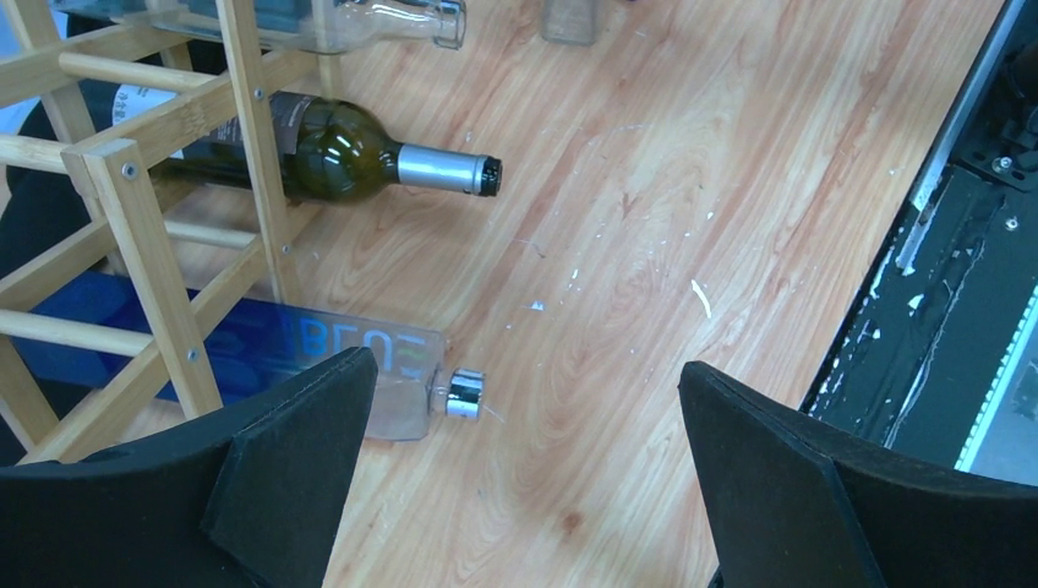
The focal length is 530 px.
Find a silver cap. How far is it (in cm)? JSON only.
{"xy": [466, 380], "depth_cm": 34.9}
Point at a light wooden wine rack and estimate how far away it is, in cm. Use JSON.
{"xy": [105, 159], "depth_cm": 20.5}
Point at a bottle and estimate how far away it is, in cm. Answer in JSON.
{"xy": [329, 27], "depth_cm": 32.8}
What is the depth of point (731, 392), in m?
0.113
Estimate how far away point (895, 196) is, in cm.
44.9
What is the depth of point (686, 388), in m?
0.144
